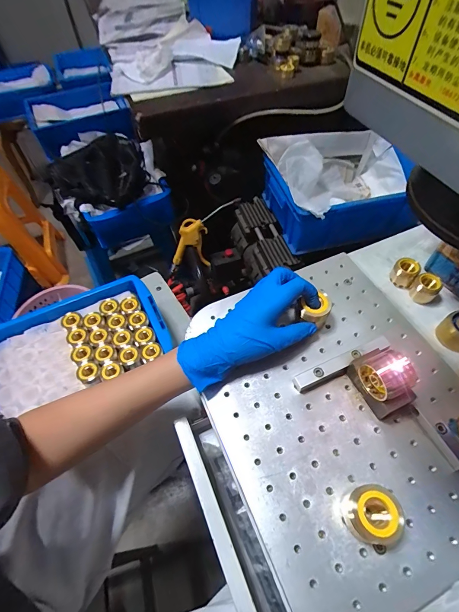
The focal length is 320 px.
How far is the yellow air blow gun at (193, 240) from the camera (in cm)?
79.8
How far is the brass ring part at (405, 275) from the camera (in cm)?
42.5
